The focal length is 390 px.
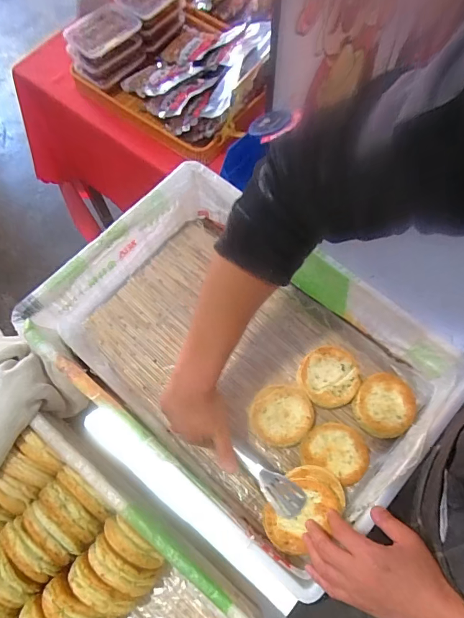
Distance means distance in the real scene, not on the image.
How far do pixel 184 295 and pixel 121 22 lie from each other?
0.715m

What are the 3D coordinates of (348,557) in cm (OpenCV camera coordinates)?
(13.3, 28.7, 40.5)

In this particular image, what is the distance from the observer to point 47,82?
1.144 metres

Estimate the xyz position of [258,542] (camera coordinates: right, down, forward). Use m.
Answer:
(0.034, 0.306, 0.463)

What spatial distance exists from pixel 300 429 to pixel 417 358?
21.6 centimetres

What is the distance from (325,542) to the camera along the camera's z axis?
1.392ft

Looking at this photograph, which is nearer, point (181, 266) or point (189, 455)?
point (189, 455)

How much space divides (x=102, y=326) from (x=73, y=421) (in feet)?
0.580

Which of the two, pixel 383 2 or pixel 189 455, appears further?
pixel 383 2

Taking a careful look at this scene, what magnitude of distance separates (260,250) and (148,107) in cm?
82.9

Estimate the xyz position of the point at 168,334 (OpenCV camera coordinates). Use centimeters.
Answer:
(-11.4, 5.6, 70.8)

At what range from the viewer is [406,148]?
294mm

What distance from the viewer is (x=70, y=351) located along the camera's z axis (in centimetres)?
65.7

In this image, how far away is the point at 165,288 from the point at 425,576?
1.954 feet

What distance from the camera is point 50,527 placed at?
19.41 inches

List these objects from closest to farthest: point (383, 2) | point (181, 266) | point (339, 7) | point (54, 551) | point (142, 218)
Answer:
point (54, 551) < point (142, 218) < point (181, 266) < point (339, 7) < point (383, 2)

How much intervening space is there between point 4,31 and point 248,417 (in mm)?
2635

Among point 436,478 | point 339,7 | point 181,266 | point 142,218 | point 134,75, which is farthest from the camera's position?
point 134,75

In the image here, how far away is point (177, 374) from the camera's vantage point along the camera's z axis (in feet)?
1.557

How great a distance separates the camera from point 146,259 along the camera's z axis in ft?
2.563

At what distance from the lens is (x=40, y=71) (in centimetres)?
115.3

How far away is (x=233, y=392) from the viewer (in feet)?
2.134
